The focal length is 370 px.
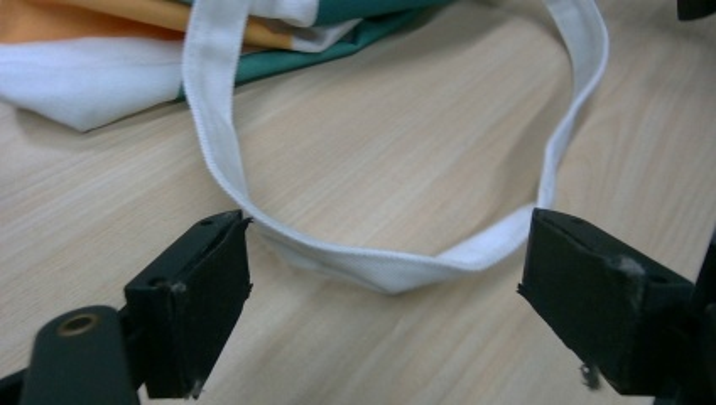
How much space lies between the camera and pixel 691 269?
0.16 m

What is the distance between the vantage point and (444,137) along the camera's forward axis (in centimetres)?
19.2

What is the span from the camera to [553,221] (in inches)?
3.36

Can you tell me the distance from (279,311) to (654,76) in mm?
294

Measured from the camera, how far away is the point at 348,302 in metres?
0.14

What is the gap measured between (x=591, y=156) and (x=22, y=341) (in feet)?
0.84

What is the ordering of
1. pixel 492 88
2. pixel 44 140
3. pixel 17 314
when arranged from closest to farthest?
pixel 17 314 → pixel 44 140 → pixel 492 88

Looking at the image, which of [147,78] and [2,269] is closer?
[2,269]

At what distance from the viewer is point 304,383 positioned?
11.9 cm

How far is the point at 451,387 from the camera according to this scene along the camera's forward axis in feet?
0.41

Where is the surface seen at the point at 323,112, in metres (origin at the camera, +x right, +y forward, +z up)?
(-0.018, 0.192, 0.047)

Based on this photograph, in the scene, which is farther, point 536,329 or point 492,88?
point 492,88

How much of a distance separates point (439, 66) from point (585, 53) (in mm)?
102

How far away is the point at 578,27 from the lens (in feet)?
0.82

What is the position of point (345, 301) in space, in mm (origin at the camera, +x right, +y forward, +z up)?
(-5, 137, -37)

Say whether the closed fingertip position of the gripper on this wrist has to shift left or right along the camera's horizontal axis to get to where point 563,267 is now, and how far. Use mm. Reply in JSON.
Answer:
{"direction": "right", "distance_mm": 36}

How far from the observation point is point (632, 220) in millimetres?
176

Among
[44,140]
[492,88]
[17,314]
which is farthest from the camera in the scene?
[492,88]

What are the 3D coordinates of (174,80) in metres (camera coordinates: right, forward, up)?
(-0.090, 0.180, 0.060)

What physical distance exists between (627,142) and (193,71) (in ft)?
0.76

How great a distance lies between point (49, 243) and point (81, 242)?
0.01 m

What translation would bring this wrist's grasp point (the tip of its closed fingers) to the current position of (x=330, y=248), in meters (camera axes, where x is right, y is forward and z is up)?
(-0.019, 0.013, -0.008)

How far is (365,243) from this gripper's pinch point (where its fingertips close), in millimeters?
40

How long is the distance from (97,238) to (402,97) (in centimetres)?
16.0

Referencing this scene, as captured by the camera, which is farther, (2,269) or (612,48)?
(612,48)

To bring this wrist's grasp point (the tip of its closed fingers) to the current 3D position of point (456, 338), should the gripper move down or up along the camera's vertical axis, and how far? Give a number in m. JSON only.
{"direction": "down", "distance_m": 0.042}

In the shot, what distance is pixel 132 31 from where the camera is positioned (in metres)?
0.20
